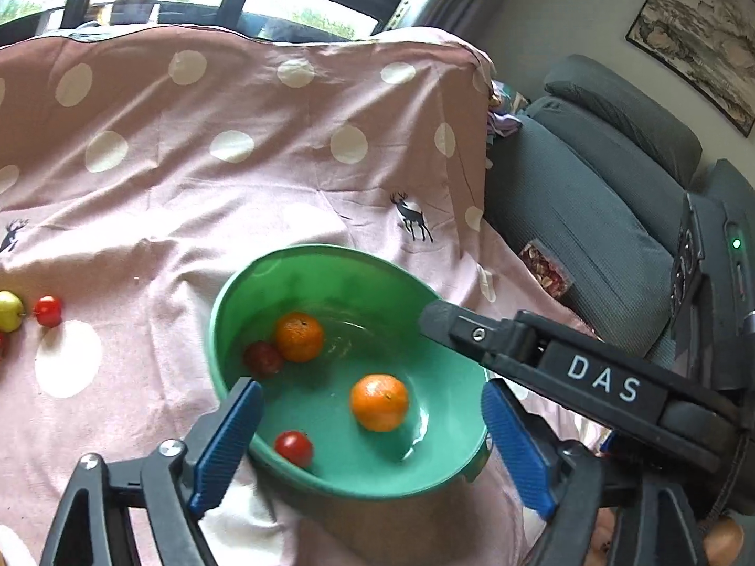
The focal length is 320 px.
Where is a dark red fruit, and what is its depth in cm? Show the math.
Pixel: (263, 359)
Endpoints: (251, 343), (273, 374)
Size in the image = √((273 − 251)² + (374 − 343)²) = 38 px
Actual size ≈ 2.9 cm
Distance = focal length × actual size ÷ size in the image = 320 × 2.9 ÷ 38 = 24.4 cm
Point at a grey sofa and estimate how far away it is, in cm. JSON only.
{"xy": [610, 215], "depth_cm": 58.8}
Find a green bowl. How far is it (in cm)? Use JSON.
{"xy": [321, 274], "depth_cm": 27.8}
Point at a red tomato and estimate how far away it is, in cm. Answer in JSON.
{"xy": [293, 448], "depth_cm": 18.8}
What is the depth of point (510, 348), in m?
0.09
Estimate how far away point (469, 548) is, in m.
0.20
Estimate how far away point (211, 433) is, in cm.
8.1
